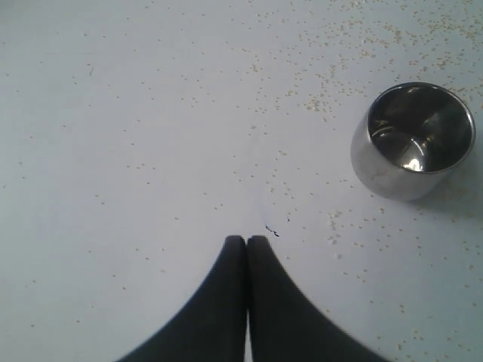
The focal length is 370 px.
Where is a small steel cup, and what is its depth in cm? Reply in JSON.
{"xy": [415, 135], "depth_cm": 30.3}
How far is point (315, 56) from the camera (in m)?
0.365
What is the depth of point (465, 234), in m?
0.292
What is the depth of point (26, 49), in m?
0.417
